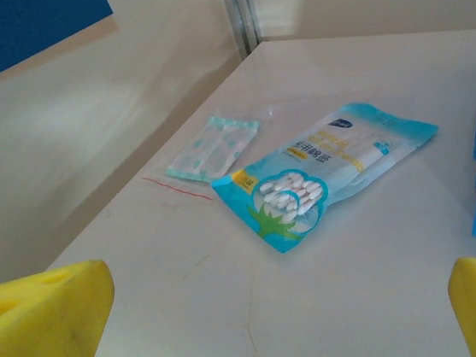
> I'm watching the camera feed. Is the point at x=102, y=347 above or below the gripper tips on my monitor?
below
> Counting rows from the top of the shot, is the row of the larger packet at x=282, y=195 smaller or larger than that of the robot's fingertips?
smaller
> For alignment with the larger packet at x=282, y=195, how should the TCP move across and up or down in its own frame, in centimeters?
right 0.4 and down 6.5
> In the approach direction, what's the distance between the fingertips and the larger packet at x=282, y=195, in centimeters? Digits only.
14.2
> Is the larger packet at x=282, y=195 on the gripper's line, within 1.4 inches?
no
